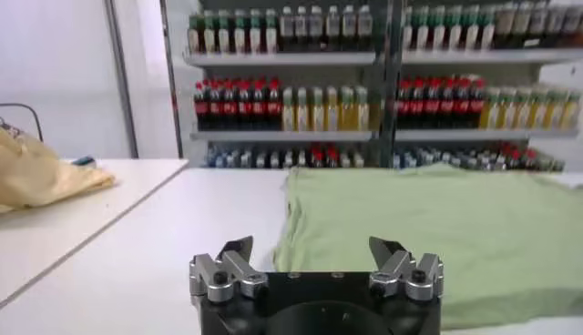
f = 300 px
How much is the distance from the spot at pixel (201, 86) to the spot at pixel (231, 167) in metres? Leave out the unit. 0.424
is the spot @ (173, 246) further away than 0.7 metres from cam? No.
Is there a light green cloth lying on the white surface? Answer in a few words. Yes, there is.
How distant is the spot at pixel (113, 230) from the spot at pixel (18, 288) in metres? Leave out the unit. 0.128
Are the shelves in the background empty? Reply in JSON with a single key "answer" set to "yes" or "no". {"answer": "no"}
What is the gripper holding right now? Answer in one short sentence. The gripper isn't holding anything; its jaws are open and empty.
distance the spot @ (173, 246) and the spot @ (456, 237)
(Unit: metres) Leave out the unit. 0.390
